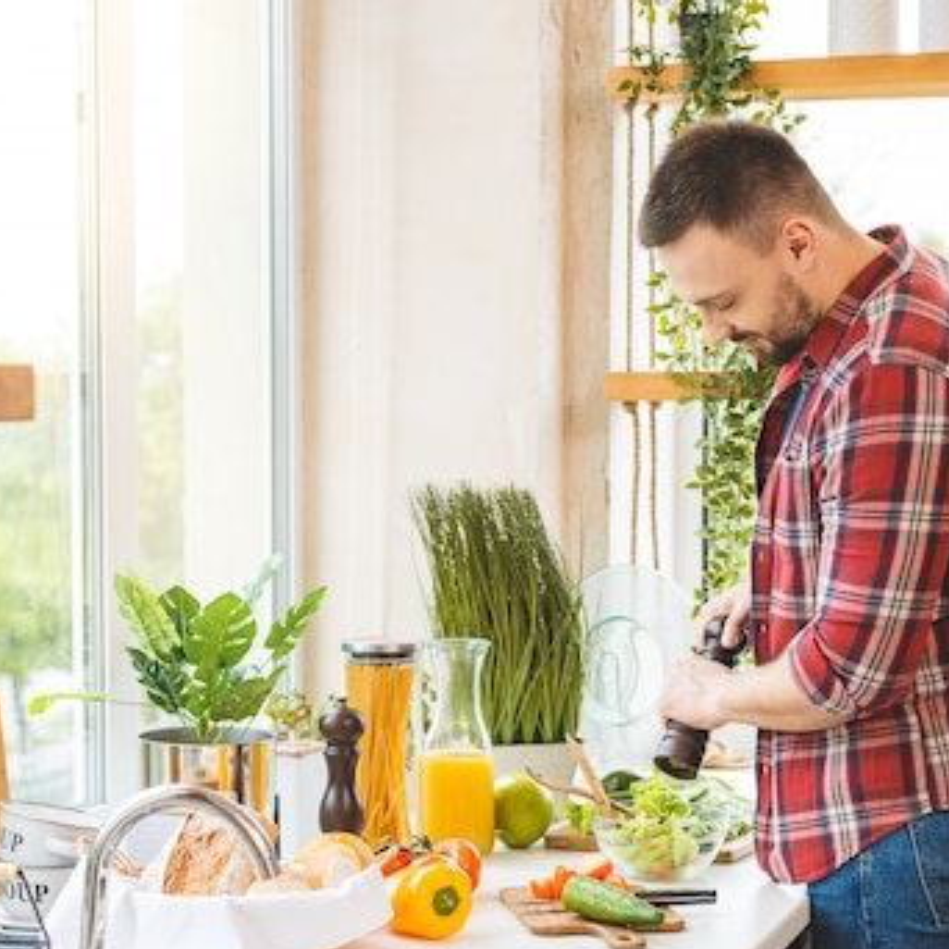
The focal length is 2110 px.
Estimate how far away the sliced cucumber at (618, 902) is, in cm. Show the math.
Opposite edges: (561, 889), (664, 923)
Physical span: about 12.8 cm
Span in the image = sqrt((664 - 561)^2 + (923 - 889)^2) = 108 px
Distance = focal length * physical span / span in the image = 2110 * 12.8 / 108 = 250.1 cm
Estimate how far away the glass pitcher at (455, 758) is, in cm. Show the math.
Opposite edges: (456, 637), (456, 841)
Physical span: about 27.9 cm
Span in the image = 841 - 637 = 204 px
Distance = focal length * physical span / span in the image = 2110 * 27.9 / 204 = 288.6 cm
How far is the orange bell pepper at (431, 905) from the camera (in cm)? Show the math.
Opposite edges: (389, 900), (473, 900)
Physical span: about 9.7 cm
Span in the image = 473 - 389 = 84 px
Distance = focal length * physical span / span in the image = 2110 * 9.7 / 84 = 243.7 cm
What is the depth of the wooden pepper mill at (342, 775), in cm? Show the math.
Opposite edges: (341, 698), (341, 834)
Physical span: about 17.6 cm
Span in the image = 834 - 698 = 136 px
Distance = focal length * physical span / span in the image = 2110 * 17.6 / 136 = 273.1 cm
